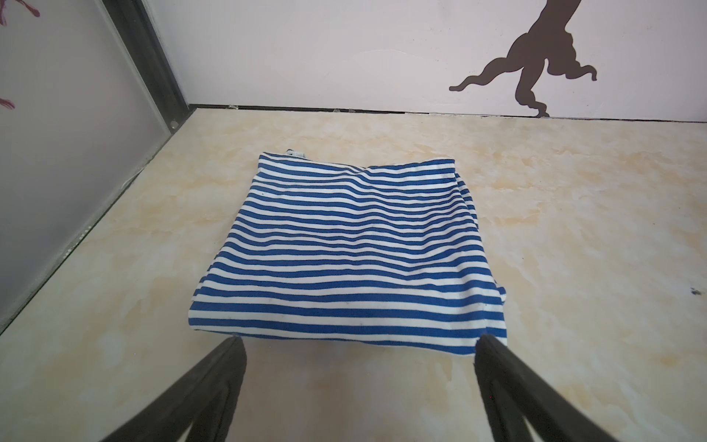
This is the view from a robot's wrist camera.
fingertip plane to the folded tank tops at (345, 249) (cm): 11.5
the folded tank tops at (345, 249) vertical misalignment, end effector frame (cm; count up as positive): -3.2
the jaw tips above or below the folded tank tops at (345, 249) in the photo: below
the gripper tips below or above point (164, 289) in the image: below
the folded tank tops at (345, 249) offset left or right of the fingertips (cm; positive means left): 0.8
